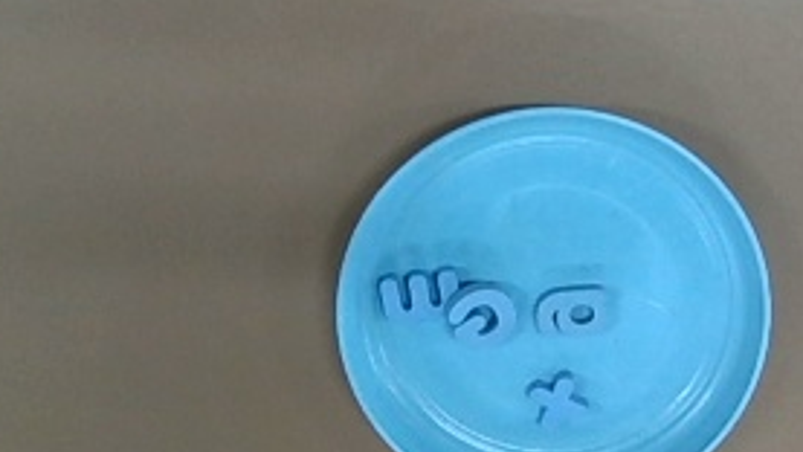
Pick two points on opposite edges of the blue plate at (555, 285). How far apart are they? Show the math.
True size ≈ 19.8 cm
Edges: (337, 311), (769, 311)
Size in the image = 769 - 337 = 432 px
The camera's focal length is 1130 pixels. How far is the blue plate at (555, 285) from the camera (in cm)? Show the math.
Distance from the camera = focal length * true size / size in the image = 1130 * 19.8 / 432 = 51.8 cm
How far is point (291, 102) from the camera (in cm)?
51.4
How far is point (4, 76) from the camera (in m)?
0.512
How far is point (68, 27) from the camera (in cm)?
50.6
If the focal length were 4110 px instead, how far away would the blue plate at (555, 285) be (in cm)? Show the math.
Distance from the camera = focal length * true size / size in the image = 4110 * 19.8 / 432 = 188.4 cm
